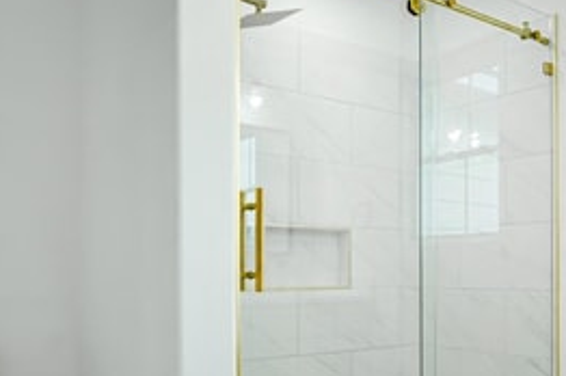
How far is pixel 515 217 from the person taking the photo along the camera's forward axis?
281 centimetres

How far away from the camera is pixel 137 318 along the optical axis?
2.18 metres

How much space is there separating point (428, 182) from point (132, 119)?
109cm

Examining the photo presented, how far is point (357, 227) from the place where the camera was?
255 centimetres

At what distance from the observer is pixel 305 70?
2.46m

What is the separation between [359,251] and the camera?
257cm

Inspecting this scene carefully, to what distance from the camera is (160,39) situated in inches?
82.7

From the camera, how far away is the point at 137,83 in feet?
7.44

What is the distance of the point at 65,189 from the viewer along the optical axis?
275cm

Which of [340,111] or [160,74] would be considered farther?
[340,111]

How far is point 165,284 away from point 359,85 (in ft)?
3.47

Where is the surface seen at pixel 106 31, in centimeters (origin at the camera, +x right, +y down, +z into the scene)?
(-57, -52, 254)

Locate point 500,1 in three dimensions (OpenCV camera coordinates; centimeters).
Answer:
(92, -79, 288)

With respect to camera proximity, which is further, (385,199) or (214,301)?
(385,199)

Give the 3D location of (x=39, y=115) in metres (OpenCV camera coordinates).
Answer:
(-0.85, -0.25, 2.74)

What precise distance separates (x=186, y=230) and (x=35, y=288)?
3.22 ft

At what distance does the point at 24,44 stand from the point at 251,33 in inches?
36.9

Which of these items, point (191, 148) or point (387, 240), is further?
point (387, 240)

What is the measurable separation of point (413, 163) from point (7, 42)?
4.92 ft

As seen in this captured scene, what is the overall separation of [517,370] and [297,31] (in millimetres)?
1629

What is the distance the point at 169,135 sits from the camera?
6.63 feet
